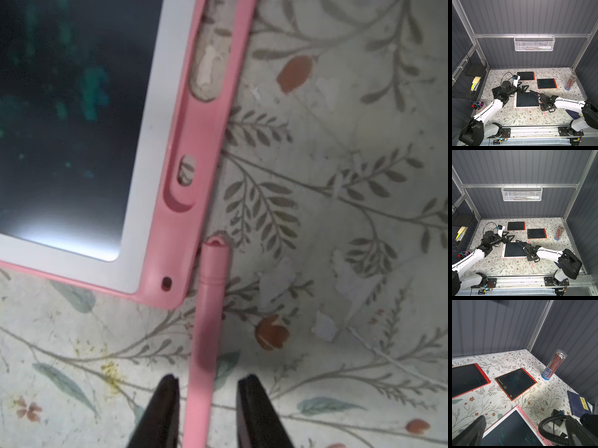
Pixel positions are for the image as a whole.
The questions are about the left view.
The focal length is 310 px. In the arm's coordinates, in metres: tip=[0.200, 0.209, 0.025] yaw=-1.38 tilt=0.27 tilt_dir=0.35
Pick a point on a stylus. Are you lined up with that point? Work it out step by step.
Stylus: at (207, 309)
Spot straight below the gripper: (216, 370)
Gap right in the image ≈ -0.003 m
Gap up in the image ≈ 0.021 m
Image right, in the arm's axes = (cos(yaw), sin(yaw)) = (cos(-1.38), sin(-1.38)) = (0.190, -0.982)
Image up, in the arm's axes = (-sin(yaw), cos(yaw)) = (0.982, 0.190)
Move = gap right × image right + gap up × image up = -0.003 × (0.190, -0.982) + 0.021 × (0.982, 0.190) = (0.020, 0.007) m
Target = tip + move = (0.200, 0.209) + (0.020, 0.007) = (0.220, 0.216) m
Distance to move = √(0.020² + 0.007²) = 0.021 m
Lined up (within 0.02 m)? 0.021 ≥ 0.02, so no
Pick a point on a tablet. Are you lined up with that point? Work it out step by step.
Tablet: at (201, 132)
Spot straight below the gripper: (216, 370)
Gap right in the image ≈ -0.005 m
Gap up in the image ≈ 0.073 m
Image right, in the arm's axes = (cos(yaw), sin(yaw)) = (cos(-1.38), sin(-1.38)) = (0.190, -0.982)
Image up, in the arm's axes = (-sin(yaw), cos(yaw)) = (0.982, 0.190)
Move = gap right × image right + gap up × image up = -0.005 × (0.190, -0.982) + 0.073 × (0.982, 0.190) = (0.071, 0.019) m
Target = tip + move = (0.200, 0.209) + (0.071, 0.019) = (0.271, 0.228) m
Distance to move = √(0.071² + 0.019²) = 0.073 m
Lined up (within 0.02 m)? 0.073 ≥ 0.02, so no
